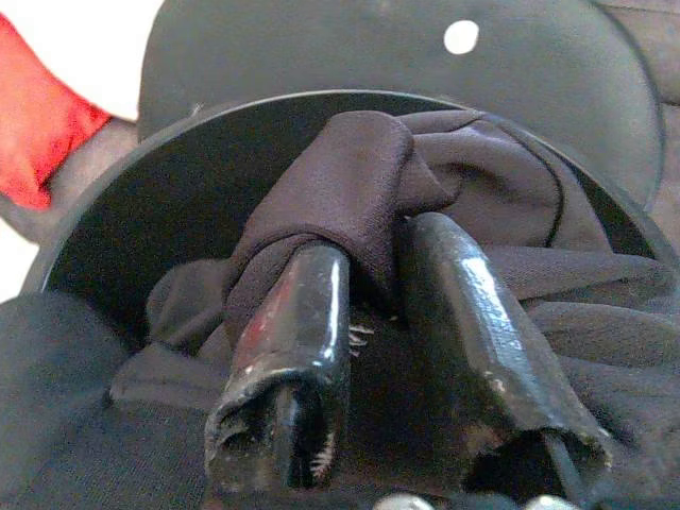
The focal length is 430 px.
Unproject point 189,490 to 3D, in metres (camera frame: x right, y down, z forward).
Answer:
(-0.036, 0.059, 0.104)

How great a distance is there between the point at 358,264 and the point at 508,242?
77mm

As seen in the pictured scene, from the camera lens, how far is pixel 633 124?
31.1 centimetres

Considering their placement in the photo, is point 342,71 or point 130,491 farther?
point 342,71

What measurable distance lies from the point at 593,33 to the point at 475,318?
324 millimetres

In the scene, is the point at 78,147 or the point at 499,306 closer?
the point at 499,306

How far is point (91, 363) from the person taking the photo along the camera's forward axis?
0.149m

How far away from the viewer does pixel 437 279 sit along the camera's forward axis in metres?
0.071

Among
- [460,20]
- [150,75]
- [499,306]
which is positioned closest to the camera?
[499,306]

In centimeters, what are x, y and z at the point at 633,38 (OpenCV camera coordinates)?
(21.2, -15.1, 30.7)

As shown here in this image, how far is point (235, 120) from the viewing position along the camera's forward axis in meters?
0.279

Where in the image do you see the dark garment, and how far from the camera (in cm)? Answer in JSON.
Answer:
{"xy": [351, 181], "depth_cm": 9.5}

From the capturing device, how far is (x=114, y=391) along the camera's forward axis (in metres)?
0.133

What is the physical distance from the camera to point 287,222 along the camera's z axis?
0.289 ft

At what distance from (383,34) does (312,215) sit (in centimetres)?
26.6

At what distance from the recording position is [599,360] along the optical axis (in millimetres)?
104

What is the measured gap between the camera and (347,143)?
4.20 inches

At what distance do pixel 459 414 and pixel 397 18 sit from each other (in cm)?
30.6
